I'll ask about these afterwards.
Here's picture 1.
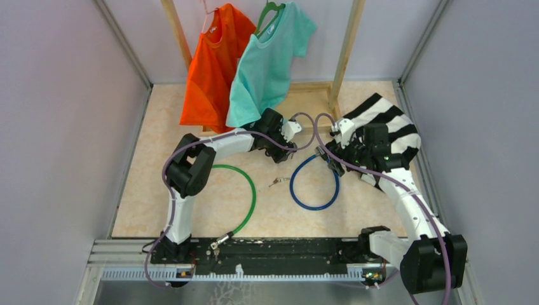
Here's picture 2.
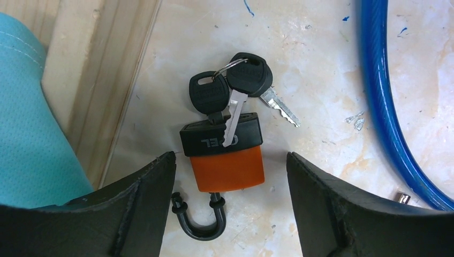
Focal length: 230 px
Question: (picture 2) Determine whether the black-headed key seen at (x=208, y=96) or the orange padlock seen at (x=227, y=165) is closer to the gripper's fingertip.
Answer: the orange padlock

